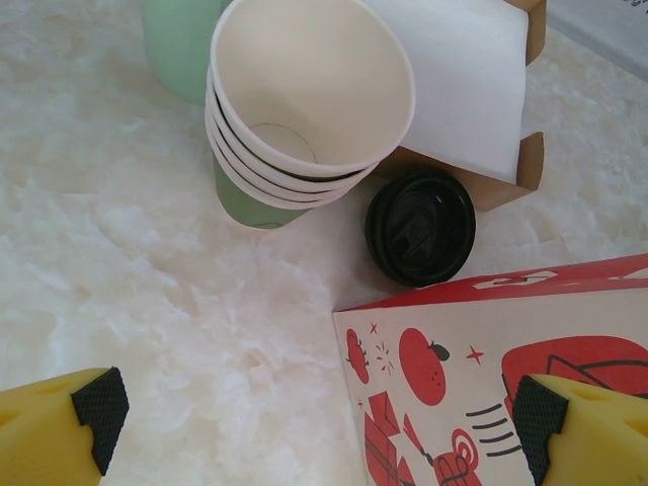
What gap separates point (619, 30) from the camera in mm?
480

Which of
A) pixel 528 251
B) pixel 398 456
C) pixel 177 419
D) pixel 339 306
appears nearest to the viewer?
pixel 398 456

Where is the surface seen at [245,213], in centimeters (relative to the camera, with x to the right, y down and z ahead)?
(-4.6, -2.1, 25.6)

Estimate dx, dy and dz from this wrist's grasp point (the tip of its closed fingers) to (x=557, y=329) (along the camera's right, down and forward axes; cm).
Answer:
(7.7, -0.7, 3.3)

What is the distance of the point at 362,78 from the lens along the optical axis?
19.7 cm

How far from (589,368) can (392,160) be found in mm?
221

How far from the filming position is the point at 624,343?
109 millimetres

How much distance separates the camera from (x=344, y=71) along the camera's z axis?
0.20 m

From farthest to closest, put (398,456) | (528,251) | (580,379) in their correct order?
1. (528,251)
2. (398,456)
3. (580,379)

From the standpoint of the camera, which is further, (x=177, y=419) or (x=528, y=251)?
(x=528, y=251)

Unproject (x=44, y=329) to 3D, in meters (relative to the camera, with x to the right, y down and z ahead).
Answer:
(-0.173, 0.053, 0.249)

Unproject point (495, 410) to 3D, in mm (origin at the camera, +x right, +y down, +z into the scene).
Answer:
(70, 65, 156)

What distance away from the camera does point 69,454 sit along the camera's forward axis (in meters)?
0.08

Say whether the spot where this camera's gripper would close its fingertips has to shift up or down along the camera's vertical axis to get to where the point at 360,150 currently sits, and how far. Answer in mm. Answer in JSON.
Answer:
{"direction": "up", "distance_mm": 85}

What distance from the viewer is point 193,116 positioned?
1.007 ft

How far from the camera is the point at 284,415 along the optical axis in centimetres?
28.2

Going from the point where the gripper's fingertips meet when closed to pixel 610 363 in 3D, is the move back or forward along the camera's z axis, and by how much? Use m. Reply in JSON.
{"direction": "forward", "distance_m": 0.020}

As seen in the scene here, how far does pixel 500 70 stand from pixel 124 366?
0.39 m

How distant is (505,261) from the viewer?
36.7cm

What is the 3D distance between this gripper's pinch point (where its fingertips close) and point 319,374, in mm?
210

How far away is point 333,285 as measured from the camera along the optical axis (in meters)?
0.31

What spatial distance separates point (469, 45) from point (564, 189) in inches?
7.04

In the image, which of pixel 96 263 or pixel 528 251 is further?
pixel 528 251

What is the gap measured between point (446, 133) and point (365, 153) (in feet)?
0.52

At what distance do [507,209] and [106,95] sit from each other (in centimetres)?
35.7

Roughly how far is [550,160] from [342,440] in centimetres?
34.4

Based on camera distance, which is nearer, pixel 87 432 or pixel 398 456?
pixel 87 432
